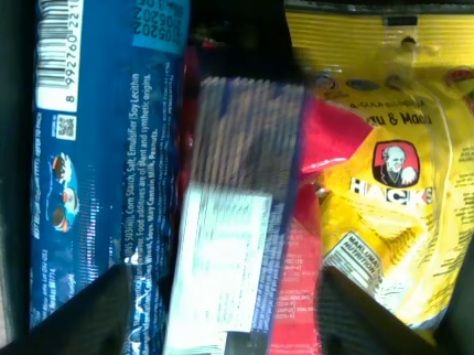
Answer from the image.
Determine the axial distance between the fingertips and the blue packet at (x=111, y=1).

about 2.0 centimeters

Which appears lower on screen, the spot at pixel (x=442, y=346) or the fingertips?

the spot at pixel (x=442, y=346)

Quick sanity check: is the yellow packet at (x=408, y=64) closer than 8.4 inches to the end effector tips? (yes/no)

yes

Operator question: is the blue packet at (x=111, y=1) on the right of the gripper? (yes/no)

no

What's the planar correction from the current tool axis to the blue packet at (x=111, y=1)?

2.5 centimeters left / 6.8 centimeters up

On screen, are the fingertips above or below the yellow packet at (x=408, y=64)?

below

